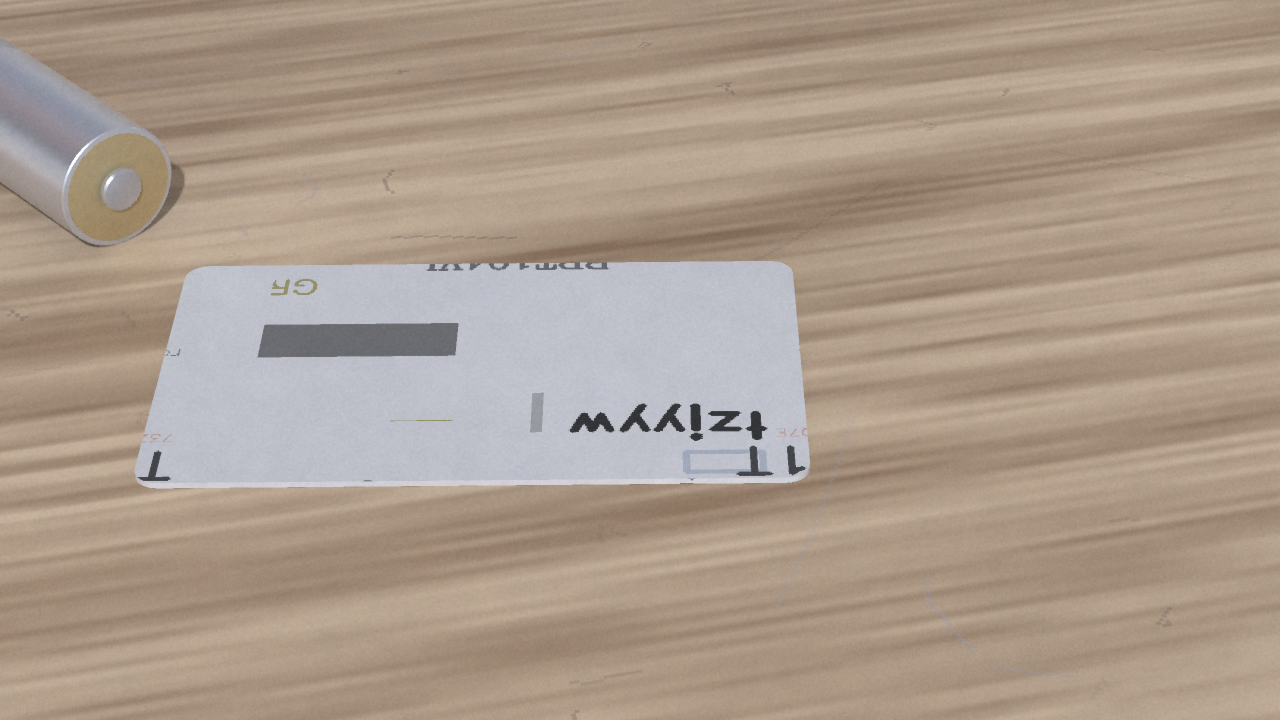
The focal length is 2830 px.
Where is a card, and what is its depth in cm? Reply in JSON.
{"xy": [480, 376], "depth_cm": 37.8}
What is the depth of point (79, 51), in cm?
46.4
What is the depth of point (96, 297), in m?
0.397
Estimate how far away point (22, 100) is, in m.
0.411
